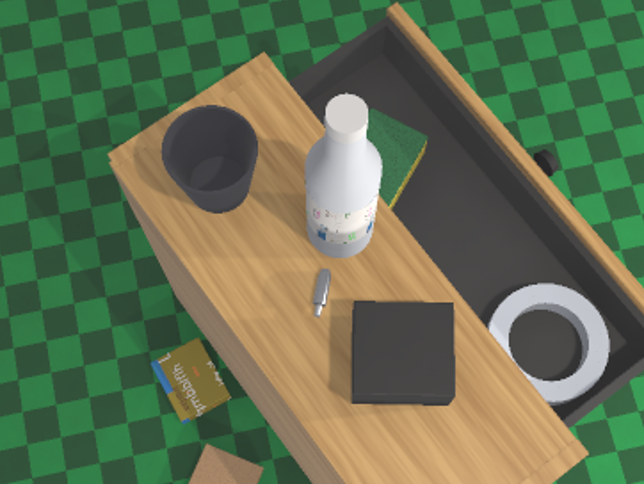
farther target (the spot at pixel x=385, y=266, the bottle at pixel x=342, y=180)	The spot at pixel x=385, y=266
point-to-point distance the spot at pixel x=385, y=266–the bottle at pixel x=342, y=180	0.17 m
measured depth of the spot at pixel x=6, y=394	1.32 m
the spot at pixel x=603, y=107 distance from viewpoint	1.45 m
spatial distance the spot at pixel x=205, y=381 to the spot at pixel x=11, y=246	0.34 m
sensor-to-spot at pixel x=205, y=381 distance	1.30 m
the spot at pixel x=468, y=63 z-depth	1.48 m
